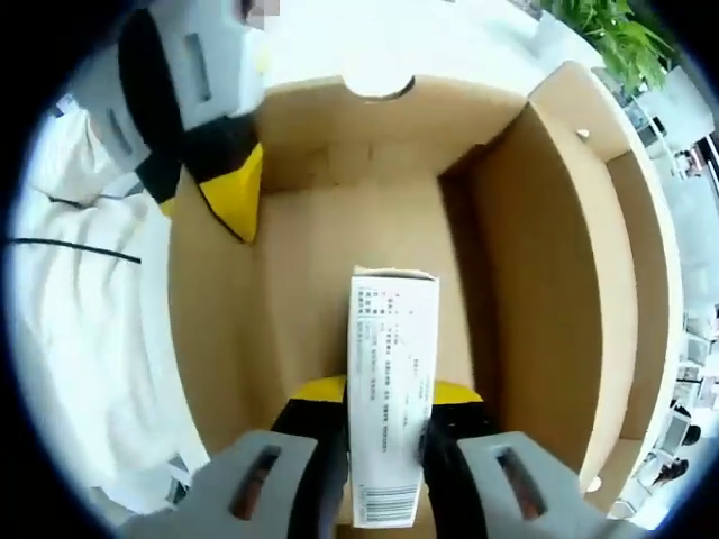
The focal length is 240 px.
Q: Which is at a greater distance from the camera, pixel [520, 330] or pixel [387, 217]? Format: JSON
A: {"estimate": "pixel [387, 217]"}
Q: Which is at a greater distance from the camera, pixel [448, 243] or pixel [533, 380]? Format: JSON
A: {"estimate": "pixel [448, 243]"}
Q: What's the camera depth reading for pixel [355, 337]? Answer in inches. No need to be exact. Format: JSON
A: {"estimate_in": 3}
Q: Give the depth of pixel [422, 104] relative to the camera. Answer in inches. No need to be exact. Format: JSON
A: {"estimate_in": 3}
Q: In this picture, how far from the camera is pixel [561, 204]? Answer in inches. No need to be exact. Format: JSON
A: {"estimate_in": 3}
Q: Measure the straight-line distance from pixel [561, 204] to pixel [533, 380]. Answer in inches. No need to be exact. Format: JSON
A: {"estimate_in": 4}
